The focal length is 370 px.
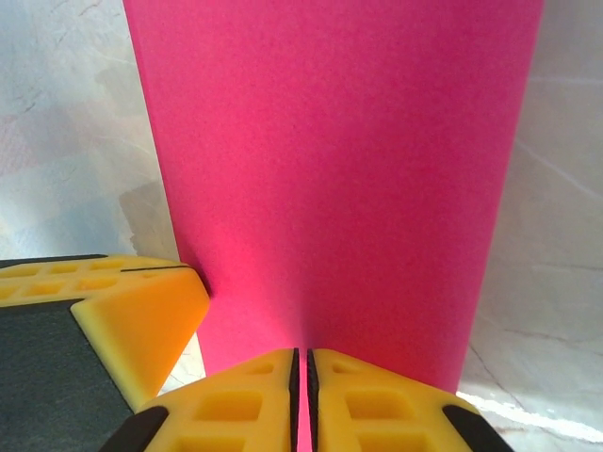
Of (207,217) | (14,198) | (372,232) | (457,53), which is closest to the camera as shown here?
(457,53)

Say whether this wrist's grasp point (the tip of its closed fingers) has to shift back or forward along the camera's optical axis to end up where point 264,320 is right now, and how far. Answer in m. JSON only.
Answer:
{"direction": "forward", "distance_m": 0.020}

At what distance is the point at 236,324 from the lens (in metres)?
0.12

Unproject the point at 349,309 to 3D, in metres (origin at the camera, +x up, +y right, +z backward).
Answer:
(-0.021, 0.013, -0.094)

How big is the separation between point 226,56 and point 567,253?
3.11 inches

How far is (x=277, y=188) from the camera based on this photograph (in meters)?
0.09

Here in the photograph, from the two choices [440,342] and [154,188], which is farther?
[154,188]

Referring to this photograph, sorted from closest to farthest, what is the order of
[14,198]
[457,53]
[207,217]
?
1. [457,53]
2. [207,217]
3. [14,198]

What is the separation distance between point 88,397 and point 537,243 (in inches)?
4.17

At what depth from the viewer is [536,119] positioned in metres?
0.06

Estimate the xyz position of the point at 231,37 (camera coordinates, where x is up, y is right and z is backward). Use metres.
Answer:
(0.041, -0.014, -0.079)

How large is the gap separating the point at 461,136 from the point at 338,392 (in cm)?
5.1

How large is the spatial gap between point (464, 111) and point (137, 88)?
0.275ft

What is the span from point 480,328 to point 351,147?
0.05 metres

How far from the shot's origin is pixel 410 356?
0.09 metres

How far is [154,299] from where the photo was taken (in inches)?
4.00

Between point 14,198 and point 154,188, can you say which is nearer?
point 154,188

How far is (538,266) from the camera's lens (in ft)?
0.23

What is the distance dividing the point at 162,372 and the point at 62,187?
88mm

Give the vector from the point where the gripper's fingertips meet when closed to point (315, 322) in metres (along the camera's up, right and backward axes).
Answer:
(0.009, 0.003, -0.009)

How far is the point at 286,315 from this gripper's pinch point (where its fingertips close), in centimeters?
1.7

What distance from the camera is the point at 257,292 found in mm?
109

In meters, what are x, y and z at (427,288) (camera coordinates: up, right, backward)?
(-0.013, 0.028, -0.080)

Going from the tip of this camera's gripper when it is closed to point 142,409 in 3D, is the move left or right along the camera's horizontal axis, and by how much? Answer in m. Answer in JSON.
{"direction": "left", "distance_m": 0.028}

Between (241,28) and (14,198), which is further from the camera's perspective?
(14,198)

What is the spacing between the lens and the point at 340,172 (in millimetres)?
80

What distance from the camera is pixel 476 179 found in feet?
0.22
